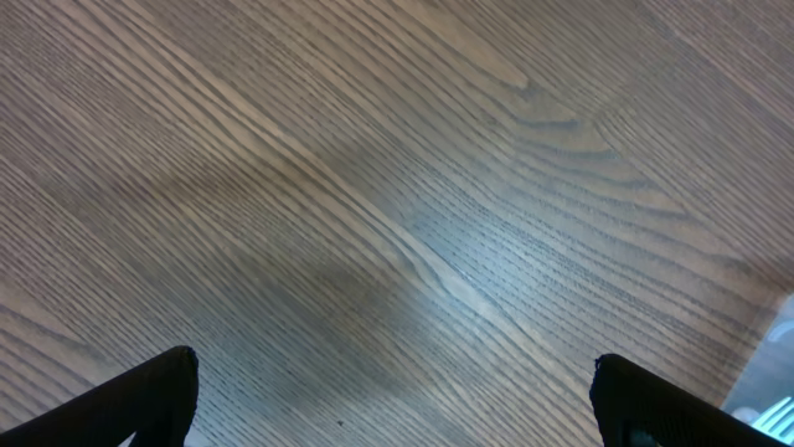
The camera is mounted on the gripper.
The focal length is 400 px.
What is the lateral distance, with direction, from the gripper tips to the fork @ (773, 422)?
9.3 inches right
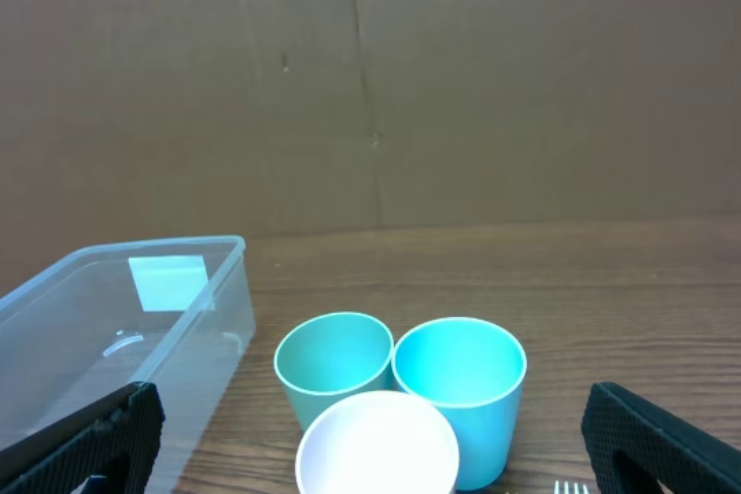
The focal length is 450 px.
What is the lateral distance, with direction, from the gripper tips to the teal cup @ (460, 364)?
2.4 inches right
